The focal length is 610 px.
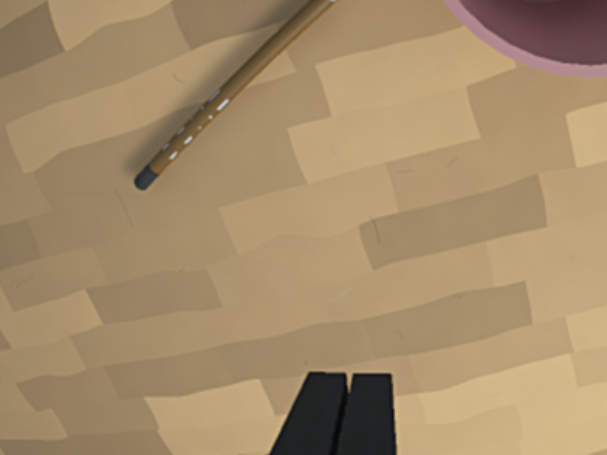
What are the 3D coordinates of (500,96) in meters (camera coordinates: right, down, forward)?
(0.073, -0.049, 0.215)

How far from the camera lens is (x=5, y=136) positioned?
27.3 cm

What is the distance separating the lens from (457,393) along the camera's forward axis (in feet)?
0.890

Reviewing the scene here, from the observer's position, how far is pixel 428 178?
23.4 centimetres

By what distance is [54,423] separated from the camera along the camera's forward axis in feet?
1.130

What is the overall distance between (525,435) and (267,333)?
0.135 m

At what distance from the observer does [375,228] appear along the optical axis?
0.247m

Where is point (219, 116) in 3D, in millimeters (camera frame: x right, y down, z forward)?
(-35, -44, 244)

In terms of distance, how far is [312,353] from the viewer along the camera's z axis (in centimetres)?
27.9

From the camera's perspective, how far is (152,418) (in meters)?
0.321

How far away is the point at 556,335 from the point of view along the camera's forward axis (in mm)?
249
